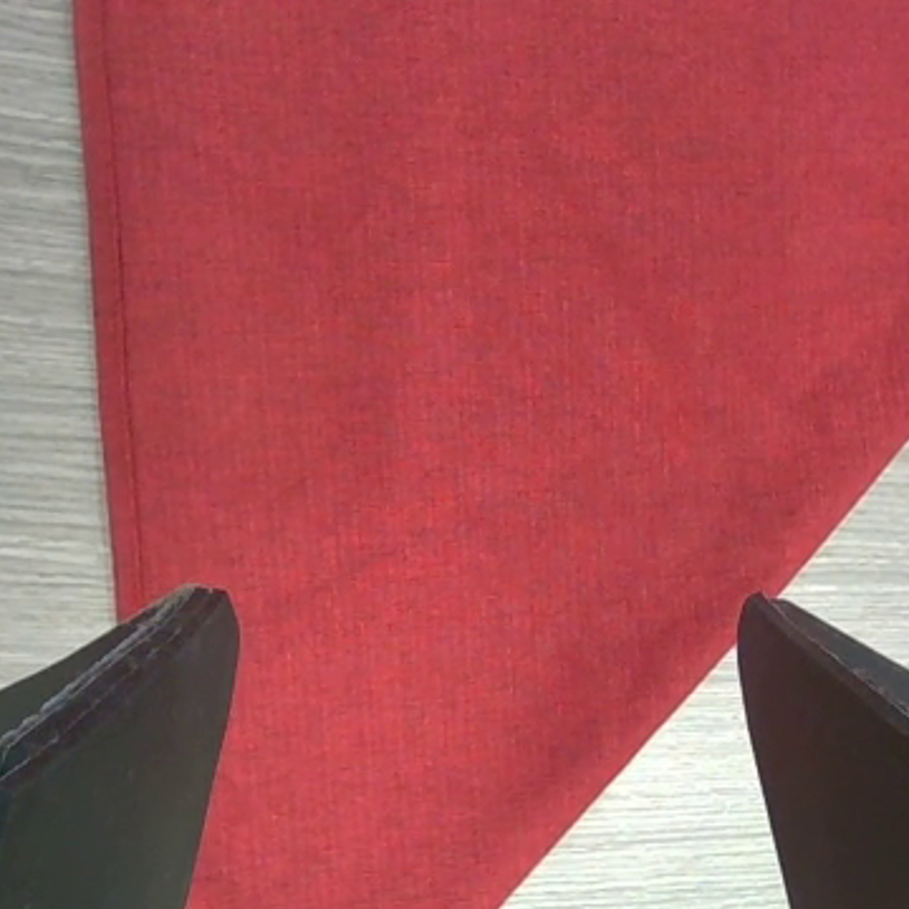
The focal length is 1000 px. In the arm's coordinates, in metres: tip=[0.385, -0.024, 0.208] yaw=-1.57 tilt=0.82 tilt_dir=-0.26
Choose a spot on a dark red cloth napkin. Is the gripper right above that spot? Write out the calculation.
Dark red cloth napkin: pixel (559, 223)
Spot straight below the gripper: (341, 494)
Error right in the image ≈ 0.075 m
Error up in the image ≈ 0.092 m
Image right, in the arm's axes = (cos(yaw), sin(yaw)) = (cos(-1.57), sin(-1.57)) = (0.001, -1.000)
Image up, in the arm's axes = (-sin(yaw), cos(yaw)) = (1.000, 0.001)
Move = error right * image right + error up * image up = 0.075 * (0.001, -1.000) + 0.092 * (1.000, 0.001) = (0.092, -0.075) m
Target = tip + move = (0.385, -0.024) + (0.092, -0.075) = (0.477, -0.099) m
Distance to move = sqrt(0.092^2 + (-0.075)^2) = 0.119 m
Lined up (within 0.02 m)? 0.119 >= 0.02, so no
